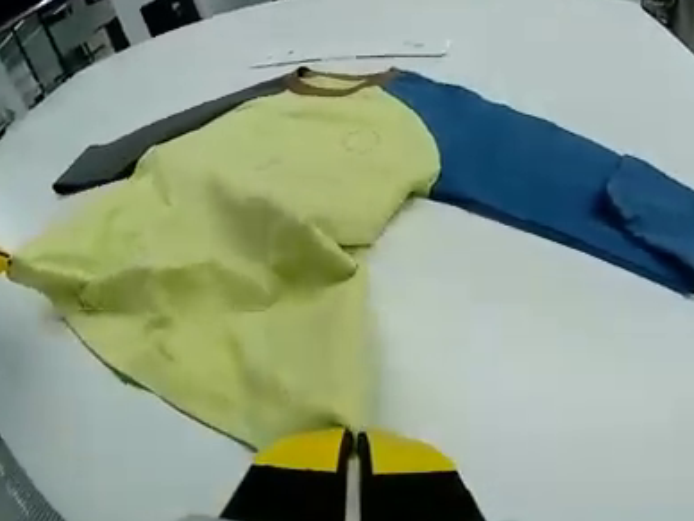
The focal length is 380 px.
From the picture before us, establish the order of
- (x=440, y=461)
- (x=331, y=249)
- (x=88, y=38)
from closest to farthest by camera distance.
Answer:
1. (x=440, y=461)
2. (x=331, y=249)
3. (x=88, y=38)

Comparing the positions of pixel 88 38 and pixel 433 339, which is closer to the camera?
pixel 433 339

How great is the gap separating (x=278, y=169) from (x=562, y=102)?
28.4cm

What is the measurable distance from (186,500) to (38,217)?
1.510 ft

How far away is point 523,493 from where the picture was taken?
12.7 centimetres

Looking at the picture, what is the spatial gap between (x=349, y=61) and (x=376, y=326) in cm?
39.4

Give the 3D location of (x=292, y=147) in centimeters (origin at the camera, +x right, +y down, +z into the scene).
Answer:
(-4.8, -10.0, 32.2)

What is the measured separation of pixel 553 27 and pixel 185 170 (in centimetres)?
58.6

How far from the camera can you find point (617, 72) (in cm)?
34.3

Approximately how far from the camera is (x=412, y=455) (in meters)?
0.09

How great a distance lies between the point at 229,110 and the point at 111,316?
0.29m

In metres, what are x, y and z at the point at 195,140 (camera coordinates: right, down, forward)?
(-0.158, -0.125, 0.359)

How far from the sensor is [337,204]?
0.835 ft

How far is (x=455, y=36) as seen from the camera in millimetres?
465

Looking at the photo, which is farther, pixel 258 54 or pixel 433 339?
pixel 258 54

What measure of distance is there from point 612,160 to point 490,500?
0.27 m

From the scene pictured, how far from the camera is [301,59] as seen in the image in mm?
492

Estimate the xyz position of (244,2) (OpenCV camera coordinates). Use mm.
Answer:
(-778, -1949, 2294)

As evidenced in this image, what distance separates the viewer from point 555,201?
22.8cm

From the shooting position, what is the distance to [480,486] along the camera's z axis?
0.442 ft

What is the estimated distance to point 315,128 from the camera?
1.110 ft

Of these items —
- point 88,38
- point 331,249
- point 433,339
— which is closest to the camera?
point 433,339
